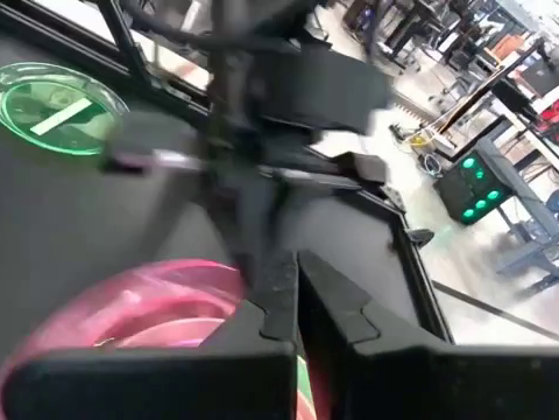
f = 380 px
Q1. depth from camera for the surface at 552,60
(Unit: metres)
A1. 3.378

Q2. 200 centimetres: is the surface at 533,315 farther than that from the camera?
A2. yep

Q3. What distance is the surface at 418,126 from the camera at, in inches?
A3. 164.3

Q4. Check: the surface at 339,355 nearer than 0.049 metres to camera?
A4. nope

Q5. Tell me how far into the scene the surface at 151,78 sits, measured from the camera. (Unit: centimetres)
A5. 54.8

